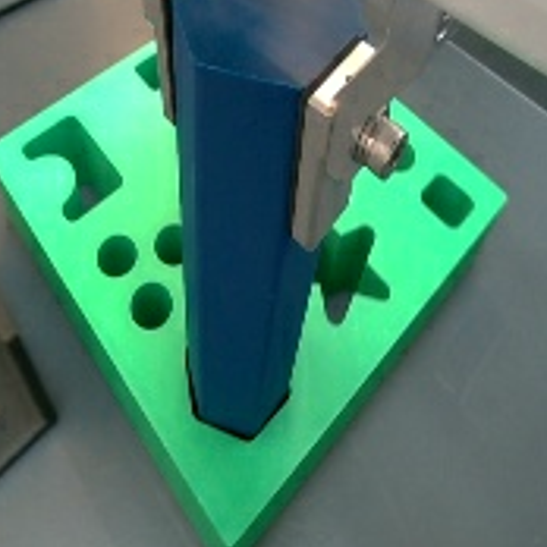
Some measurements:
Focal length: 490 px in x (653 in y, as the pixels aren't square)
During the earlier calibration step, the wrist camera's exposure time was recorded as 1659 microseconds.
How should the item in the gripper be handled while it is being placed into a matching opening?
Keep it upright and aligned; avoid forcing it.
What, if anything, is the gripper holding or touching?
The gripper is holding a long blue prism-shaped bar between its metal jaws.
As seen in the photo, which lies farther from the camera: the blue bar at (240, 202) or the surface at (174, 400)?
The surface at (174, 400), I'd say.
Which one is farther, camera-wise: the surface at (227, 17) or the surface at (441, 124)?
The surface at (441, 124) is the more distant one.
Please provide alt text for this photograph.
A robotic gripper positions a blue prism at an opening in a green shape-sorting board on a grey surface.
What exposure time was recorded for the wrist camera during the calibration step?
The recorded exposure time was 1659 microseconds.
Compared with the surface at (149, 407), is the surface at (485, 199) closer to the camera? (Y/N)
N
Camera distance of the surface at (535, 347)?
It's roughly 33.0 cm from the lens.
